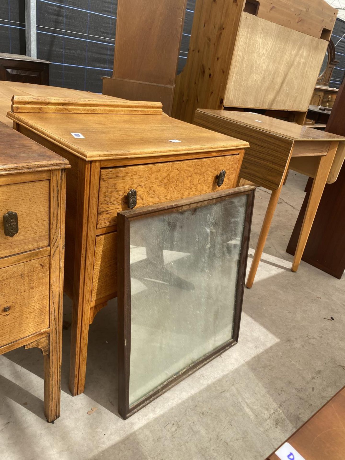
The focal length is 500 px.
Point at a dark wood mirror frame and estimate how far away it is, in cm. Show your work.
Location: (126, 290)
Edges: (123, 417), (209, 193)
Size in pixels = √((209 − 123)² + (417 − 193)²) = 240 px
Physical size ≈ 69.9 cm
Distance from the camera = focal length × physical size / size in pixels = 500 × 69.9 / 240 = 145.6 cm
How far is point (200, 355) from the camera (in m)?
1.72
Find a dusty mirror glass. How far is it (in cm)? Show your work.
Location: (182, 288)
Edges: (132, 404), (211, 204)
Size in pixels = √((211 − 132)² + (404 − 204)²) = 215 px
Physical size ≈ 68.9 cm
Distance from the camera = focal length × physical size / size in pixels = 500 × 68.9 / 215 = 160.2 cm
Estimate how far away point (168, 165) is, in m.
1.44
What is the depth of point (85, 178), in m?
1.25
